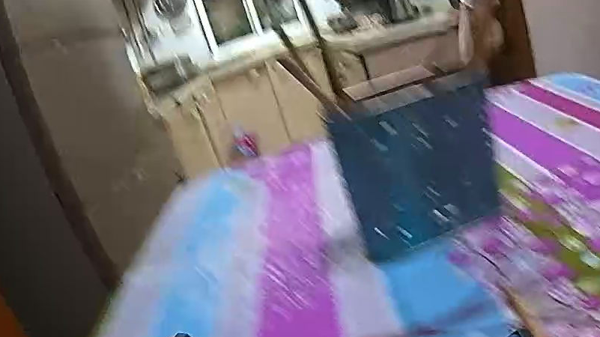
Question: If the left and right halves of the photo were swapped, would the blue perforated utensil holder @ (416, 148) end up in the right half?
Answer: No.

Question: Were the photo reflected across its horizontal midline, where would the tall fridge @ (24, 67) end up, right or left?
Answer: Left.

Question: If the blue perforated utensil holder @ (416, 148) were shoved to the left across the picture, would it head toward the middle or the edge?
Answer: The middle.

